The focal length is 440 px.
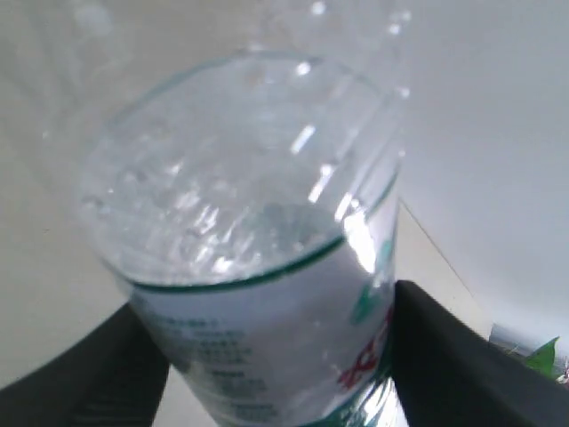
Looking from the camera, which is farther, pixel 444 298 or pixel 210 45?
pixel 444 298

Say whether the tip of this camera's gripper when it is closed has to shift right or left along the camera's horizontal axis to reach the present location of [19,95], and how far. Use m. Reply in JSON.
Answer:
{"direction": "left", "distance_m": 0.147}

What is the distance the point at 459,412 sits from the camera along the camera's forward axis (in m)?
0.080

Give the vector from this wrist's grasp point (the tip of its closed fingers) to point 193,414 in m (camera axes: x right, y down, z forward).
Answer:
(-0.083, 0.172, 0.293)

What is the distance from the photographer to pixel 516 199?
1.750 feet

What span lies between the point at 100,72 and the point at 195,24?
8.3 cm

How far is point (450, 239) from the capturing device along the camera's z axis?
71.2cm

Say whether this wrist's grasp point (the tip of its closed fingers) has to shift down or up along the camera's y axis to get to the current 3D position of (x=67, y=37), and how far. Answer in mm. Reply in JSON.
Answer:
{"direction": "up", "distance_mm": 125}

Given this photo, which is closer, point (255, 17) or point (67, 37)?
point (67, 37)

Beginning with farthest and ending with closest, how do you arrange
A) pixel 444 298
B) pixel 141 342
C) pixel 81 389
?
pixel 444 298 → pixel 141 342 → pixel 81 389

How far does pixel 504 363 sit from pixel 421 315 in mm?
20

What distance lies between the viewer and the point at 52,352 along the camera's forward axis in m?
0.292

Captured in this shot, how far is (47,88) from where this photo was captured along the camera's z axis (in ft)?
0.850

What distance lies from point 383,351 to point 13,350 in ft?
0.857

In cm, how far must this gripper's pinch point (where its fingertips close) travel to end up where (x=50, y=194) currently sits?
20.8

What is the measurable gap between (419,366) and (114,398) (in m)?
0.064

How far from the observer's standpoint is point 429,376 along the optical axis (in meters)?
0.093

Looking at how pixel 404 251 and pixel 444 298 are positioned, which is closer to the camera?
pixel 404 251

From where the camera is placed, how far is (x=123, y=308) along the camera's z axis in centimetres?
10.0

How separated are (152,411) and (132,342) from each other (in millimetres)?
26

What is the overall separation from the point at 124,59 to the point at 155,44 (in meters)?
0.025

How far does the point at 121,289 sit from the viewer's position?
0.323 m

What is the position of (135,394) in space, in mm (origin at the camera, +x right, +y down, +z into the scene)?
(-30, 41, 91)

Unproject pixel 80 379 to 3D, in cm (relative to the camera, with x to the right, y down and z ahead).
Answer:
(-3.3, 3.0, 7.3)

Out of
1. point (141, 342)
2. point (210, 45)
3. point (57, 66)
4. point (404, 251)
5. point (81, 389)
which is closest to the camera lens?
point (81, 389)

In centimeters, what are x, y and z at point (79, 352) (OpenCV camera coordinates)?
(-3.7, 2.9, 8.1)

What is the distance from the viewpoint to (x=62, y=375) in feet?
0.242
